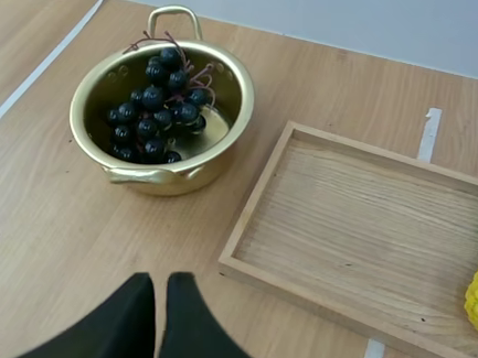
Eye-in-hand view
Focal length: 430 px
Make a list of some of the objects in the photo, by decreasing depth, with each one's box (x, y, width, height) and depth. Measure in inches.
gold metal pot: [70, 6, 184, 190]; 16.4 in
black grape bunch: [107, 32, 108, 132]; 14.9 in

